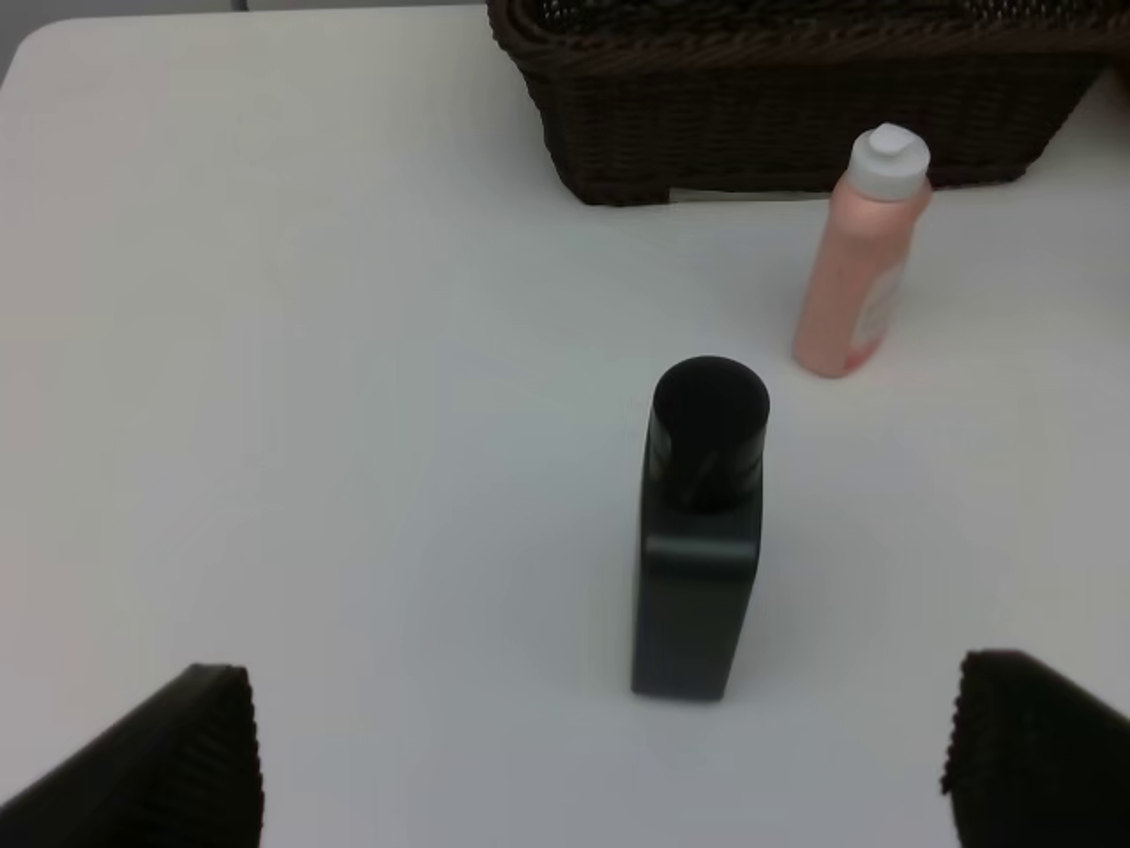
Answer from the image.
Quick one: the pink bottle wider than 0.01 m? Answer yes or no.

Yes.

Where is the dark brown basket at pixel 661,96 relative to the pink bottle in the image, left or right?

Left.

